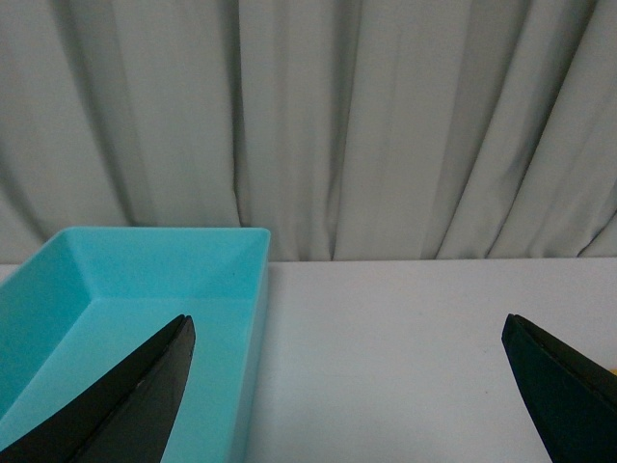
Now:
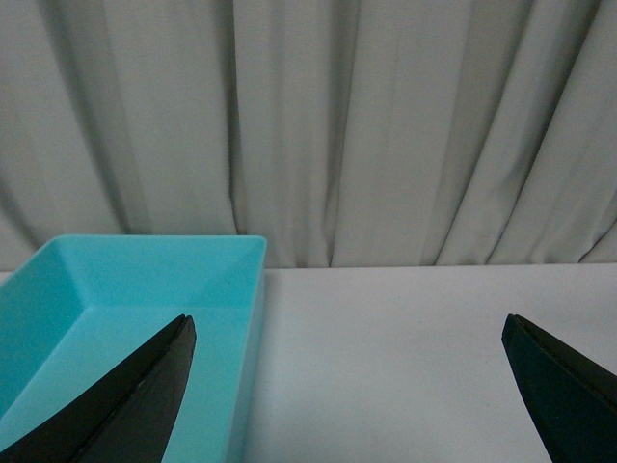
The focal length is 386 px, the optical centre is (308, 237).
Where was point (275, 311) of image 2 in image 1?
[278, 302]
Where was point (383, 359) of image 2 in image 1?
[384, 349]
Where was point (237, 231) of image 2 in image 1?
[241, 224]
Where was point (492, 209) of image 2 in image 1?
[491, 204]
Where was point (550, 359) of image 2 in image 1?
on the gripper
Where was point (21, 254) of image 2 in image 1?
[29, 246]
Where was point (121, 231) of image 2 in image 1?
[128, 224]
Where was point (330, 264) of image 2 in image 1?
[332, 257]
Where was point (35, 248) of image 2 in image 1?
[43, 240]
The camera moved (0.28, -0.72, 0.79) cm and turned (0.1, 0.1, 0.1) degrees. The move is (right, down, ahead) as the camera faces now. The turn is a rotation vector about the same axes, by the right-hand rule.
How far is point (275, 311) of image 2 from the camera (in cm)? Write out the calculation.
Match in image 1: (278, 302)
Lens distortion: small
Corrected for the turn = (278, 302) rotated by (-0.1, -0.1, -0.1) degrees = (277, 303)
Parallax in y = 303 - 311 = -8 px, too small to triangulate
Depth ≈ 46.3 cm
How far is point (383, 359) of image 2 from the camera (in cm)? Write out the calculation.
Match in image 1: (384, 349)
Lens distortion: small
Corrected for the turn = (384, 349) rotated by (-0.1, -0.1, -0.1) degrees = (384, 350)
Parallax in y = 350 - 359 = -9 px, too small to triangulate
Depth ≈ 40.8 cm
